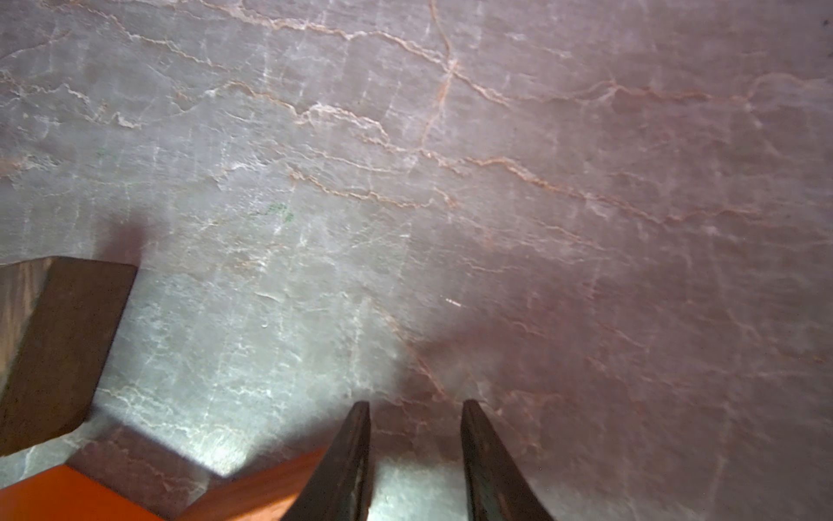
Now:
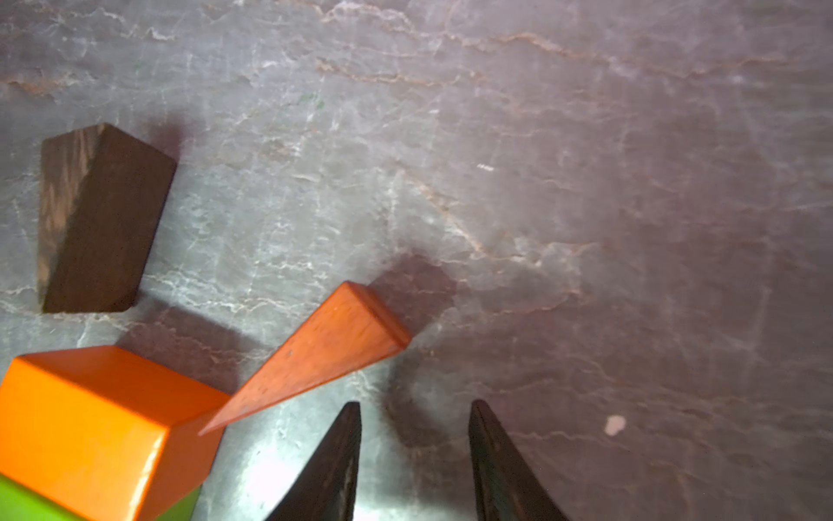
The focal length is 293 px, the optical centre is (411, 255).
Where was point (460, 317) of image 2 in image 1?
[417, 462]
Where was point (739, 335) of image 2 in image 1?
[693, 505]
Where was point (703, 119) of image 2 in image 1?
[674, 270]
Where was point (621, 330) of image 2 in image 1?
[576, 489]
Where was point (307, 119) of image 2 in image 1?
[275, 231]
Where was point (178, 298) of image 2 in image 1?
[132, 417]
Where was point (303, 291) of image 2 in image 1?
[260, 420]
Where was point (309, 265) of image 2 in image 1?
[268, 392]
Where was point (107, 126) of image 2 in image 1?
[55, 260]
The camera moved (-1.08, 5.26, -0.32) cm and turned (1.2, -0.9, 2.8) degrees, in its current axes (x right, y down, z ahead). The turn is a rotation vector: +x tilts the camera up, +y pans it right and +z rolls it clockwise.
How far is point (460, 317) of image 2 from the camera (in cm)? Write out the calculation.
Match in image 1: (417, 462)
Lens distortion: small, but non-square pixels can throw off triangulation
Depth by eye ≈ 11.1 cm
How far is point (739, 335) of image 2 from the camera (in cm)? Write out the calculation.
Match in image 1: (693, 505)
Lens distortion: small, but non-square pixels can throw off triangulation
Depth by eye ≈ 10.2 cm
